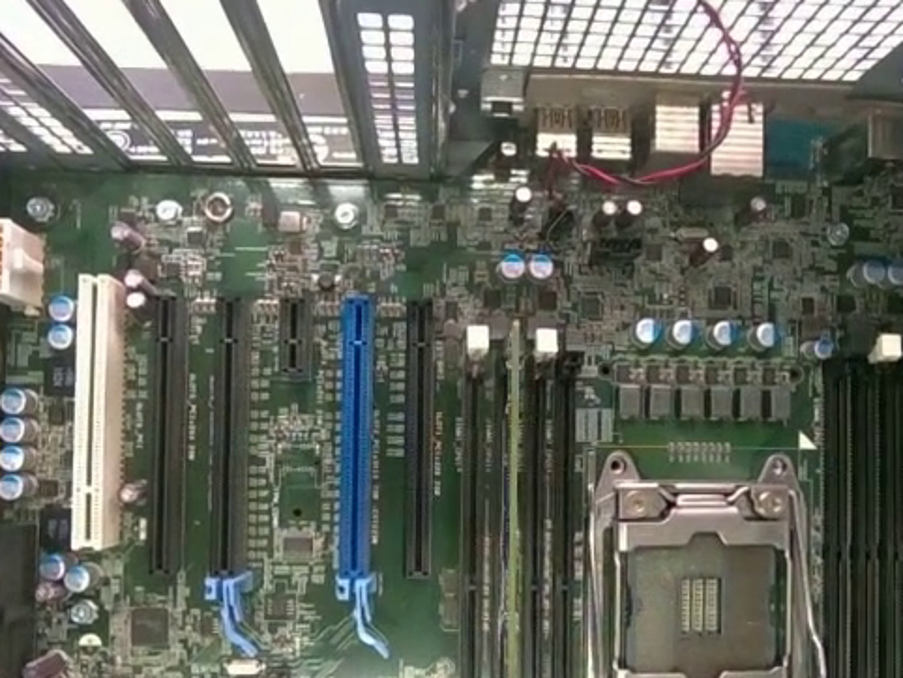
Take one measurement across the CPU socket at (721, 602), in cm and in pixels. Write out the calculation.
True span: about 7.8 cm
Opposite edges: (585, 604), (810, 601)
Span in the image = sqrt((810 - 585)^2 + (604 - 601)^2) = 225 px
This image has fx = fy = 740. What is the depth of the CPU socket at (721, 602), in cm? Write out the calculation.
Distance from the camera = focal length * true span / span in the image = 740 * 7.8 / 225 = 25.7 cm
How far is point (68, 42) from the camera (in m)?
0.17
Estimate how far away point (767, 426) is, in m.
0.26
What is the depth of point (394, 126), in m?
0.21
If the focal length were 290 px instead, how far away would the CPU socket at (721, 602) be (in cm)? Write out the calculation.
Distance from the camera = focal length * true span / span in the image = 290 * 7.8 / 225 = 10.1 cm
